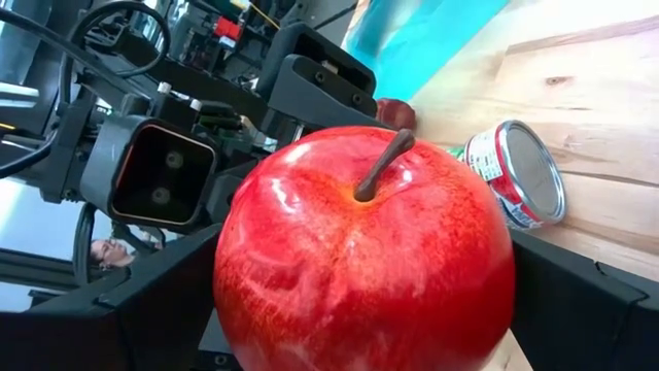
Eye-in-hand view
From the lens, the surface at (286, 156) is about 8.8 centimetres away.
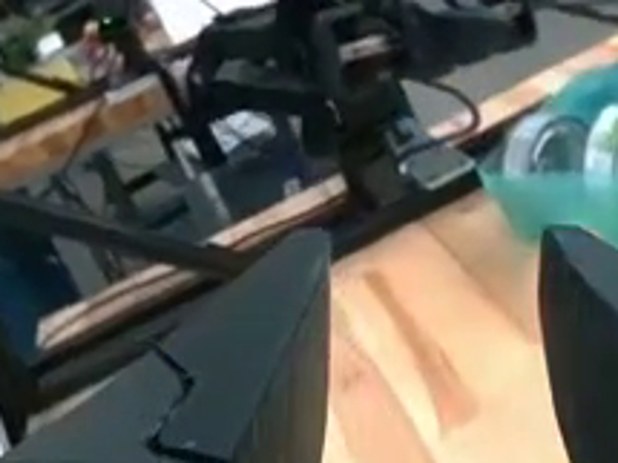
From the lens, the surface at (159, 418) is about 6.7 centimetres away.
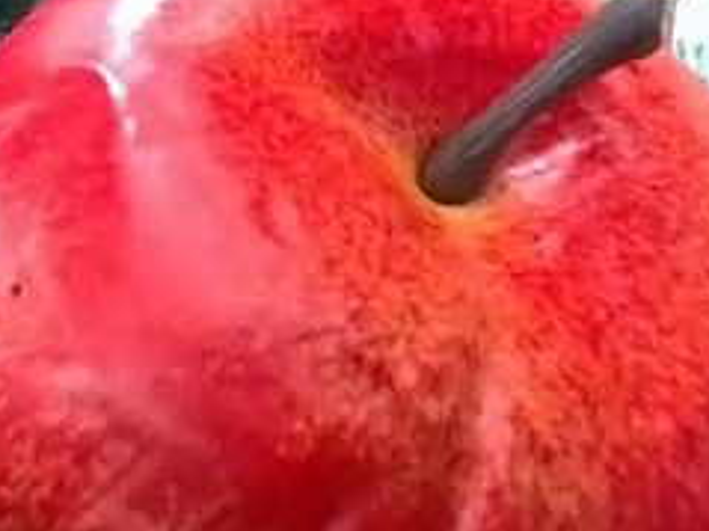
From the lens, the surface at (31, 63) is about 7.4 centimetres away.
